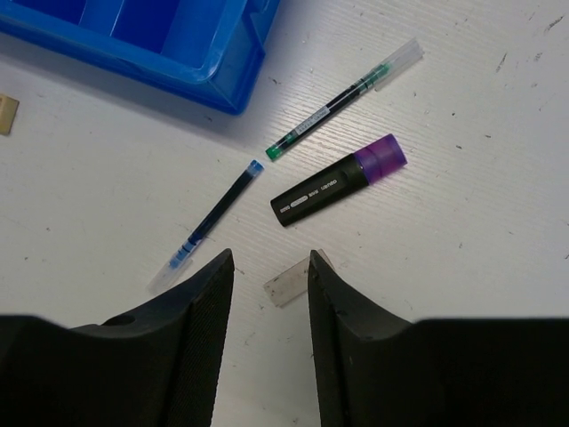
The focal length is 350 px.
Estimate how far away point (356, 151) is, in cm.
25.9
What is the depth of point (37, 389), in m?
0.037
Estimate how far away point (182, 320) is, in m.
0.078
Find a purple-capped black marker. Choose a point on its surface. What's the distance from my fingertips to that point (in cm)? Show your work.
Where the fingertips would meet: pixel (269, 257), depth ≈ 14.9 cm
Purple-capped black marker: pixel (362, 168), depth ≈ 25.4 cm
Ahead = object depth - fingertip depth = 25.4 - 14.9 = 10.5 cm
Right of the fingertips ≈ 6.3 cm
Down from the fingertips ≈ -5.3 cm
Straight-line distance = sqrt(ahead^2 + right^2 + down^2) = sqrt(10.5^2 + 6.3^2 + (-5.3)^2) = 13.3 cm
